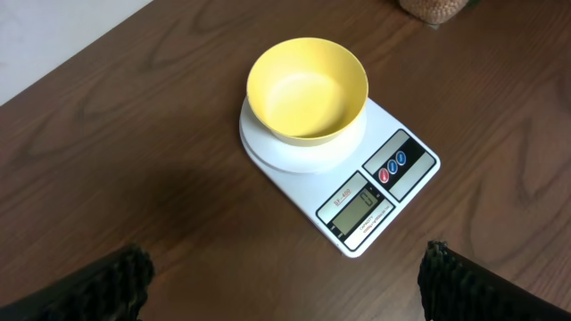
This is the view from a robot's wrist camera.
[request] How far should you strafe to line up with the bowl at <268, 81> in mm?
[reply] 20 mm left.
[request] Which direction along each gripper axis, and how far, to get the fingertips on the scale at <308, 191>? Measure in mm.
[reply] 22 mm right, 93 mm down, 192 mm forward.
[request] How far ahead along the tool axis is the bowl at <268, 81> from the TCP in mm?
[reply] 255 mm.
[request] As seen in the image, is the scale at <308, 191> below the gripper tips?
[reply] No.
